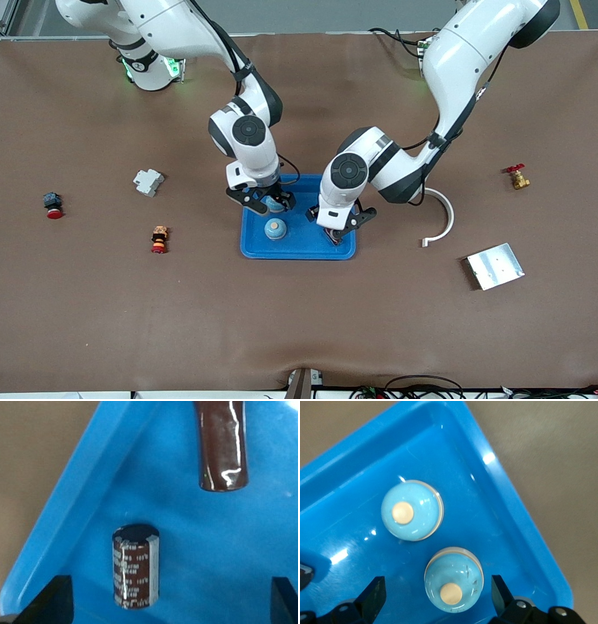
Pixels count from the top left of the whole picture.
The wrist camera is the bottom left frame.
The lateral correction needed for the brown capacitor near (221, 434) is to the right.
The up/down offset of the brown capacitor near (221, 434) from the tool axis, in the gripper's own frame, is eight centimetres up.
The dark-sleeved capacitor near (136, 565) is positioned to the gripper's left.
Projected onto the approach axis, the distance from the fingertips to the brown capacitor near (221, 434) comes to two centimetres.
In the pointing direction, the distance still to close between the jaws and the dark-sleeved capacitor near (136, 565) is four centimetres.
